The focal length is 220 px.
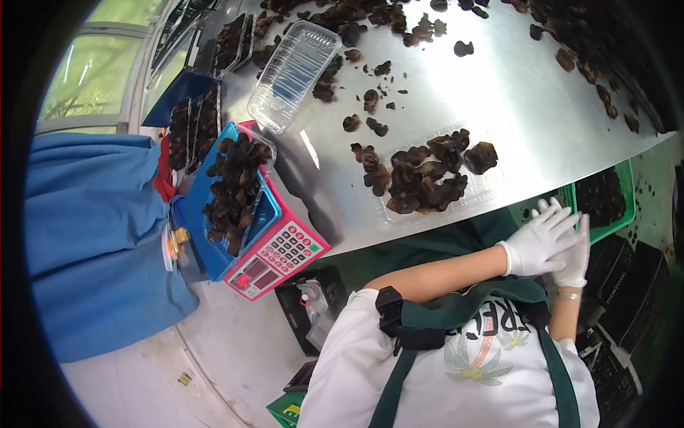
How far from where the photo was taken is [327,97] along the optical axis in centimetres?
37.0

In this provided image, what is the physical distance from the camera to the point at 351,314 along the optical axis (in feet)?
0.863

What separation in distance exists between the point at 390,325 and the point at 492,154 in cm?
28.4

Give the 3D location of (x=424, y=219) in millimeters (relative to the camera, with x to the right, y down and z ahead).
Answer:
(105, 3, 335)

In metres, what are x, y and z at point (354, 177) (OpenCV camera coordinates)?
(-0.006, -0.071, 0.382)

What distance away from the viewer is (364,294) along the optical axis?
11.67 inches

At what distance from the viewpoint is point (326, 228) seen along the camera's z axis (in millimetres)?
436

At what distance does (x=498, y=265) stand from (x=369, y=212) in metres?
0.234

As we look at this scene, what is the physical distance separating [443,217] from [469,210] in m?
0.048

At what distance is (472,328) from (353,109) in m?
0.384

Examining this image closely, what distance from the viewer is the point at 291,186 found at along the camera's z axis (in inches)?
17.51

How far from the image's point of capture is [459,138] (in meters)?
0.292

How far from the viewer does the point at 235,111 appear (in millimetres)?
473

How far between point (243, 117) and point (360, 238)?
0.421 m

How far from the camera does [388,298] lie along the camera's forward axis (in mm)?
251

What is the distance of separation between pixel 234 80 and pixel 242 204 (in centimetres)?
45.0

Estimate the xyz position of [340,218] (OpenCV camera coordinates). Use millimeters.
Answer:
(-37, 2, 460)

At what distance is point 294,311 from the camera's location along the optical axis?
139.2 cm
